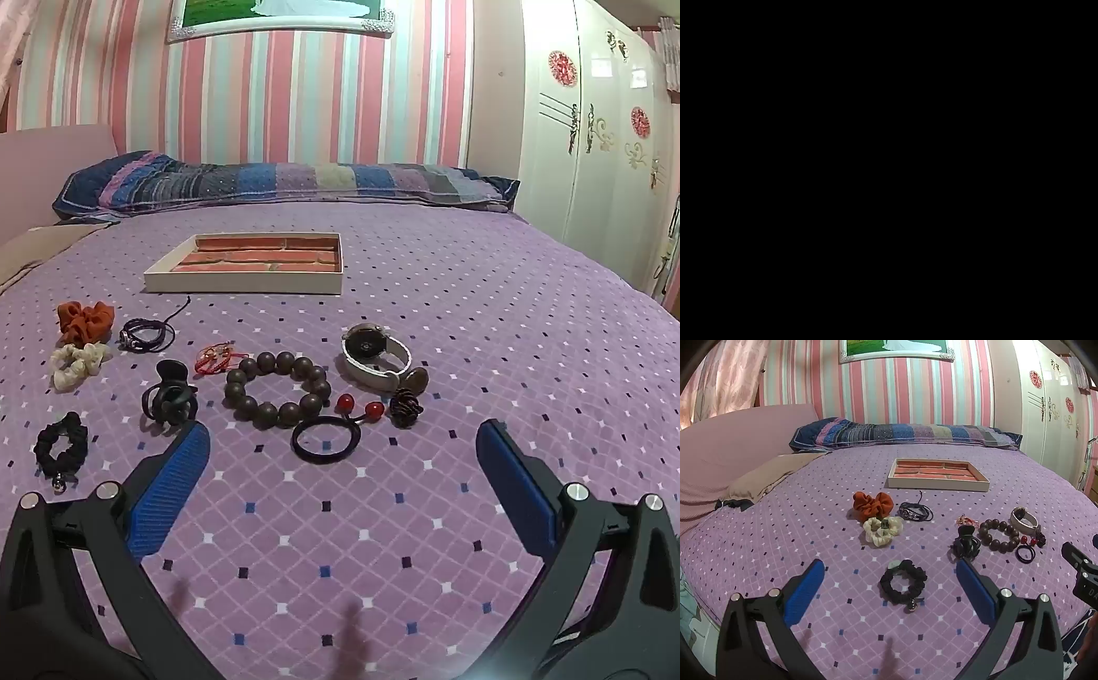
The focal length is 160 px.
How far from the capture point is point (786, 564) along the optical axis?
0.804 feet

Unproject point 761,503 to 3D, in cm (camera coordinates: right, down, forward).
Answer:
(-48.9, -3.2, 47.3)

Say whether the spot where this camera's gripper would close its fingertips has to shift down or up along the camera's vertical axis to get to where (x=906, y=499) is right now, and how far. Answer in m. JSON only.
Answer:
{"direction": "up", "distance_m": 0.069}

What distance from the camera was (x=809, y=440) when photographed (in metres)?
1.252

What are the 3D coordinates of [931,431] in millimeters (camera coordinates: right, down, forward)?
(348, -665, 1188)

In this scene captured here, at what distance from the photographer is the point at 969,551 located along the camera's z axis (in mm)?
235

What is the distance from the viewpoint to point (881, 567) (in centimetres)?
24.6

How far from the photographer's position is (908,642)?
5.96 inches

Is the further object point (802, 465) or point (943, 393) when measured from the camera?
point (943, 393)

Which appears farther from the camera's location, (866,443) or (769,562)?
(866,443)

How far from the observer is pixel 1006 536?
276 mm

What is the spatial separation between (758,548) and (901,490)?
1.401 feet

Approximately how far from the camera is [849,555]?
0.270 meters

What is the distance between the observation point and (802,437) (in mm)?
1224

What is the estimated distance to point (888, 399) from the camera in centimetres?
155.3

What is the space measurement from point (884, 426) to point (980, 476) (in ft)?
3.715

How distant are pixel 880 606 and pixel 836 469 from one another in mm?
670

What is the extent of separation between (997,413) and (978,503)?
191.5cm

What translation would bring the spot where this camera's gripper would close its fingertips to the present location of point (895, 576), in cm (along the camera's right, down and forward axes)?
(1.0, 6.5, 10.5)

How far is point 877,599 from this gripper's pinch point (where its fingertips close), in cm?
11.8

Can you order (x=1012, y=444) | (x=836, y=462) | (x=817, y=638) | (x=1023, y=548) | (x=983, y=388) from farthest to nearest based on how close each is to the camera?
1. (x=983, y=388)
2. (x=1012, y=444)
3. (x=836, y=462)
4. (x=1023, y=548)
5. (x=817, y=638)

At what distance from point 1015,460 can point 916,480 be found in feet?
3.110

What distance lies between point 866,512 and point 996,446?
147.5 cm

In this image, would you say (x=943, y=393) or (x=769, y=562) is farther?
(x=943, y=393)

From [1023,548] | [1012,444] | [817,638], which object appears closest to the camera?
[817,638]

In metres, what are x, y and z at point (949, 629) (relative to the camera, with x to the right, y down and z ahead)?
(0.079, 0.154, 0.159)

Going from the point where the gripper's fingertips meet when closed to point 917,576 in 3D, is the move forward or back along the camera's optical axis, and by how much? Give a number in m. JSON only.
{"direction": "forward", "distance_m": 0.085}
